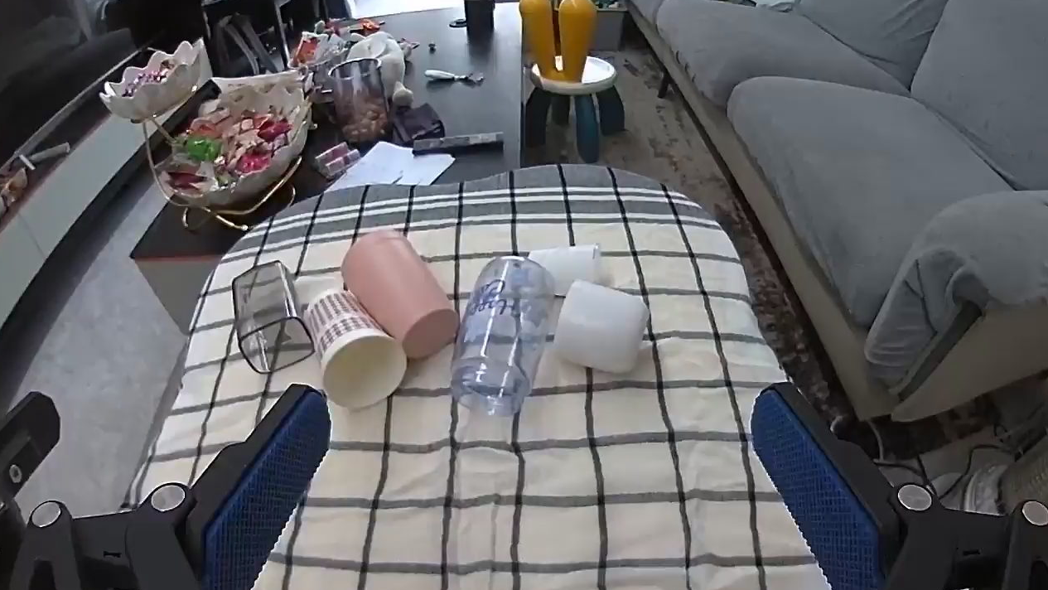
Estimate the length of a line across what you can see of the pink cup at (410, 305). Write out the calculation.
True size ≈ 12.0 cm
Endpoints: (357, 240), (443, 346)
Apparent size = sqrt((443 - 357)^2 + (346 - 240)^2) = 136 px
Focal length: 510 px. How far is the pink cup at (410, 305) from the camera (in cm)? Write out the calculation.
Distance = focal length * true size / apparent size = 510 * 12.0 / 136 = 45.0 cm
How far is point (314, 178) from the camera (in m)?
0.800
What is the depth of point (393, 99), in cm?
95.8
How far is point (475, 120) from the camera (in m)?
0.927
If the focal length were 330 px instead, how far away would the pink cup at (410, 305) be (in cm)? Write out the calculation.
Distance = focal length * true size / apparent size = 330 * 12.0 / 136 = 29.1 cm
